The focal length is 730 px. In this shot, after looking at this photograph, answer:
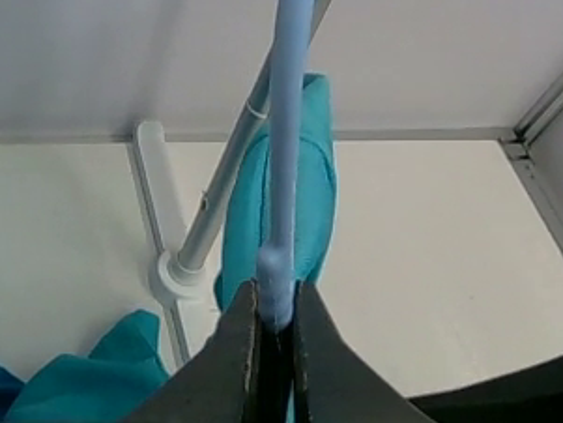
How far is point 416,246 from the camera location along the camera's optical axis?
0.851 m

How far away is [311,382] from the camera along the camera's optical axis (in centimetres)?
9.3

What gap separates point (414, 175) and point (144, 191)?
0.354 metres

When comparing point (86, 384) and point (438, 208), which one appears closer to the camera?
point (86, 384)

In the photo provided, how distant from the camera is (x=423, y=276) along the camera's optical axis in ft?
2.712

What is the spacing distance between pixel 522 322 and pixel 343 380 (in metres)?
0.801

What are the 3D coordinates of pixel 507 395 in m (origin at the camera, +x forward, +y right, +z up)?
(0.235, 0.073, -0.059)

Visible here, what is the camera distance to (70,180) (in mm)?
733

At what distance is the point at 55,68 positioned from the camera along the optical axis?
68.5cm

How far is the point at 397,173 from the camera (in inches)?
35.93

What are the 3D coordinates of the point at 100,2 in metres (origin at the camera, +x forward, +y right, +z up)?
(0.640, -0.159, 0.183)

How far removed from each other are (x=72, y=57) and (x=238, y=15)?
162mm

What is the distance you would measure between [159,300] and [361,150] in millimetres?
352

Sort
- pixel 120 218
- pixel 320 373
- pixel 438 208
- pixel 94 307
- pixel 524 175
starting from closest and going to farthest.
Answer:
pixel 320 373 < pixel 94 307 < pixel 120 218 < pixel 438 208 < pixel 524 175

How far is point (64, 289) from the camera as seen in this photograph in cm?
66.1

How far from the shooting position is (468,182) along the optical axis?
3.124ft
